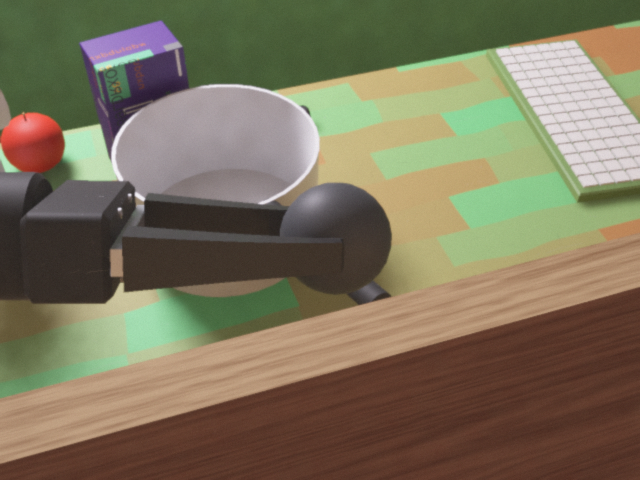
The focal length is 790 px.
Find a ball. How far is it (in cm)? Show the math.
Pixel: (347, 223)
Opposite edges: (318, 185), (358, 289)
Size in pixels = √((358 - 318)² + (289 - 185)²) = 111 px
True size ≈ 5.5 cm
Distance = focal length · true size / size in pixels = 790 · 5.5 / 111 = 39.1 cm
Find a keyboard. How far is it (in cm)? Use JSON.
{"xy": [574, 116], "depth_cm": 95.1}
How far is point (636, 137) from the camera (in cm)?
92.1
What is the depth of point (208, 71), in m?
1.351
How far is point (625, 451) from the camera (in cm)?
32.5
